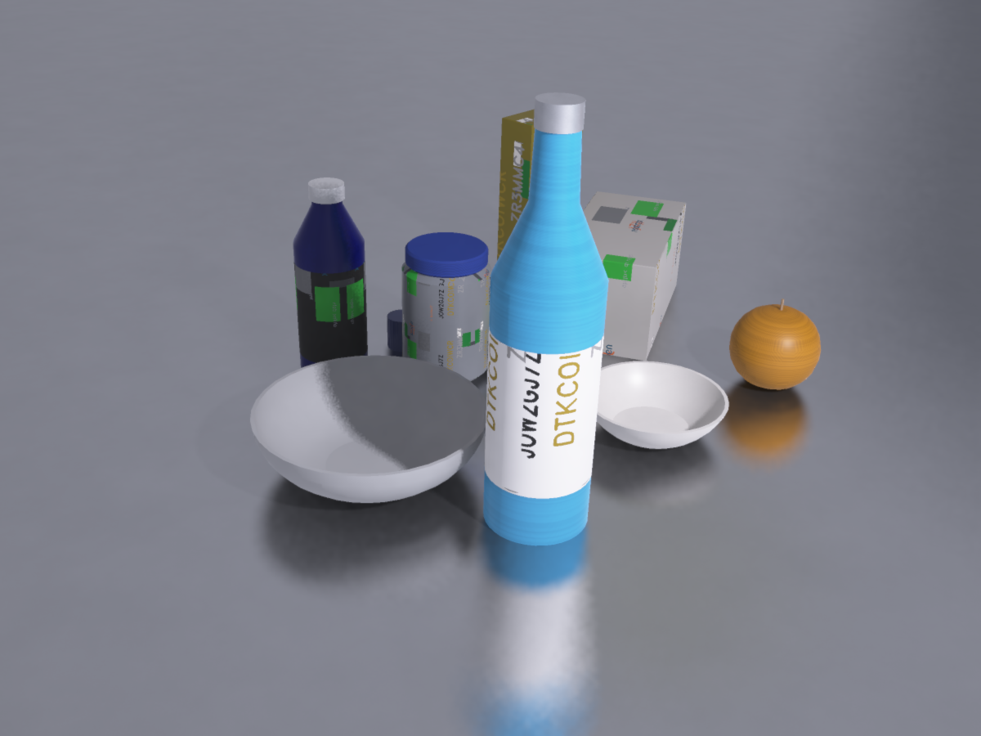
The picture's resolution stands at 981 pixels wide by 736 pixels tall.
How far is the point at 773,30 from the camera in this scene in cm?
248.4

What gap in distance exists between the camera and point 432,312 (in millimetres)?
891

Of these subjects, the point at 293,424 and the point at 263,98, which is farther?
the point at 263,98

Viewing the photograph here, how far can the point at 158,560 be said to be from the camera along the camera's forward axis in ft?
2.32

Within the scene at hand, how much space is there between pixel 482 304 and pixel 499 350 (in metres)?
0.23

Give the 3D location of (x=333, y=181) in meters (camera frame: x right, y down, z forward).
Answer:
(-0.132, -0.157, 0.886)

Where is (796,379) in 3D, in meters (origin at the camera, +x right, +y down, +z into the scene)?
(0.265, 0.010, 0.913)

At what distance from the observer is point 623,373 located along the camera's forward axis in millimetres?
906

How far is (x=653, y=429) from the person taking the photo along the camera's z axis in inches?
34.15

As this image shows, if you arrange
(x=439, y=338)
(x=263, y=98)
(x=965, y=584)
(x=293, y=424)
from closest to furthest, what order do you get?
(x=965, y=584)
(x=293, y=424)
(x=439, y=338)
(x=263, y=98)

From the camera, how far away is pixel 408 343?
3.027ft

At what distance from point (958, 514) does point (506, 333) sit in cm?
37.8

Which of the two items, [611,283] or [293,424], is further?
[611,283]

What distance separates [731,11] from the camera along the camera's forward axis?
2.70m

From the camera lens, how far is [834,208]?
1.38 metres

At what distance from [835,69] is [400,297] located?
139.9cm

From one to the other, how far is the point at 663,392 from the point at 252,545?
0.37m
